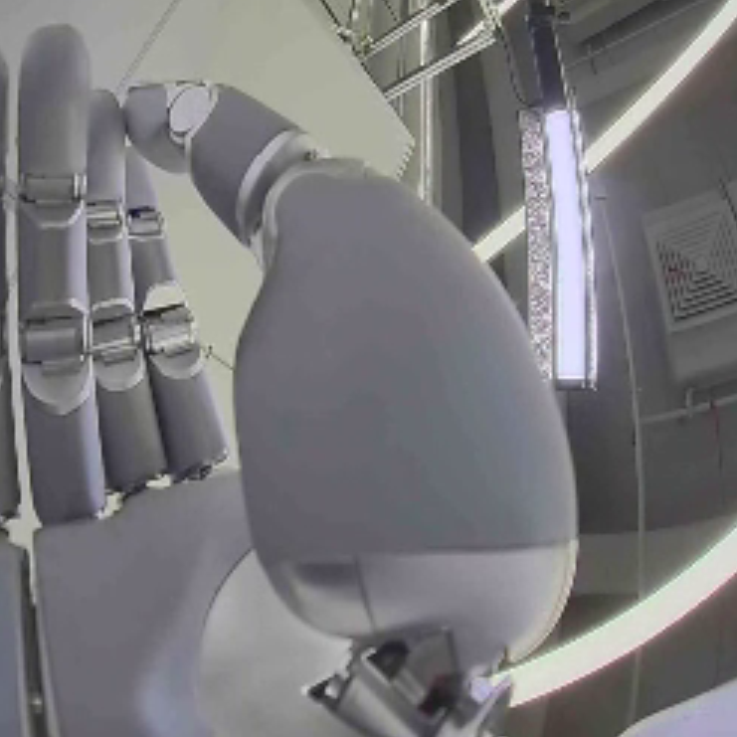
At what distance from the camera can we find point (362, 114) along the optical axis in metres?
1.58

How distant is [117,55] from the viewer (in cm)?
91.4

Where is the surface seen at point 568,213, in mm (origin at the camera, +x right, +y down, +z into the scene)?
(359, -190, 659)

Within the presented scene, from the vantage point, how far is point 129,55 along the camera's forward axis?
37.15 inches

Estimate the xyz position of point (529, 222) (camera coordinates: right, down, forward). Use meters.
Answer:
(0.300, -0.192, 0.701)

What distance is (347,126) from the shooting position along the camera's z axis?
155.0cm

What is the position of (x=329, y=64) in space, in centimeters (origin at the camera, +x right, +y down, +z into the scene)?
(-11.0, -94.5, 138.5)

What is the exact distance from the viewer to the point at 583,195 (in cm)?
63.1

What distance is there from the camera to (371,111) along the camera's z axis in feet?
5.26

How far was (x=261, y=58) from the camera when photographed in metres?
1.21

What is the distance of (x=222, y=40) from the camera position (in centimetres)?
111.3

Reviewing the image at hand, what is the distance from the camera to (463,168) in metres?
3.30
